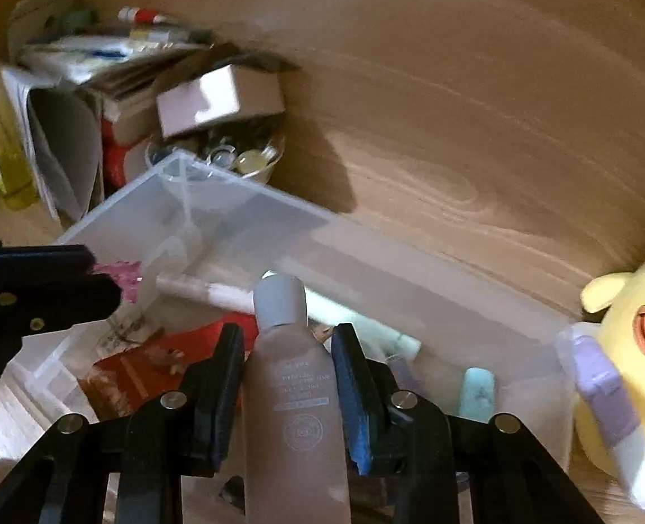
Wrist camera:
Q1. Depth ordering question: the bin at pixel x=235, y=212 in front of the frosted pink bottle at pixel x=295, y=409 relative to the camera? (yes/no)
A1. No.

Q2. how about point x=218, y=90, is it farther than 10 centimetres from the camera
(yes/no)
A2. Yes.

